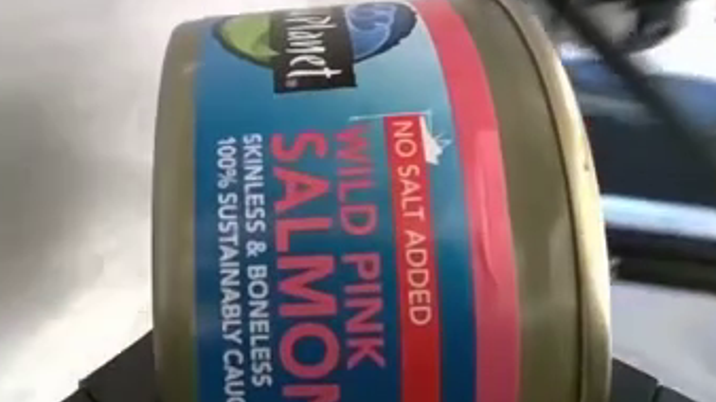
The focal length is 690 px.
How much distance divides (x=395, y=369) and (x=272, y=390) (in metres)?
0.012

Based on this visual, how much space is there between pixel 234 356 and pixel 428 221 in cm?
2.3

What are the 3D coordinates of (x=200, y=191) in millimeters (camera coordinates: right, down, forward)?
(-16, -1, 68)

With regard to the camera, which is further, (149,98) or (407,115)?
(149,98)

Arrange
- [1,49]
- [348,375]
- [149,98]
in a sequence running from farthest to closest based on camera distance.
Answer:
[149,98] → [1,49] → [348,375]

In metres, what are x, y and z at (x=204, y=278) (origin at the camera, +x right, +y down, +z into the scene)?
(-0.015, 0.008, 0.066)

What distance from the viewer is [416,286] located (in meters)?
0.067

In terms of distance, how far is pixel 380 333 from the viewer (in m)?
0.066

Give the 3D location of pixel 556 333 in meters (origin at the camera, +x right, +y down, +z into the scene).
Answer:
(0.019, 0.013, 0.068)

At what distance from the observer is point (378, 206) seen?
69 millimetres

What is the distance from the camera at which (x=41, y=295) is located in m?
0.127

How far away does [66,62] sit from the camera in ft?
0.413

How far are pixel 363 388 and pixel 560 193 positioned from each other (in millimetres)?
27

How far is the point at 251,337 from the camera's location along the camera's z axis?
6.5 cm

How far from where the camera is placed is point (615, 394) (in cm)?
7.5

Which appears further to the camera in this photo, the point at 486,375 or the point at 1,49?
the point at 1,49

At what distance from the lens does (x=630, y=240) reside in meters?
0.542

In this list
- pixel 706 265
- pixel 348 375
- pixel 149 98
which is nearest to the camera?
pixel 348 375

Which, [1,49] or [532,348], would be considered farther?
[1,49]

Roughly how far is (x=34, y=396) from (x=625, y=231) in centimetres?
49.3

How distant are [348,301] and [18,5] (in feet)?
0.283

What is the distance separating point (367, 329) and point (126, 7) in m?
0.104

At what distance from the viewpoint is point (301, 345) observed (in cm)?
6.5
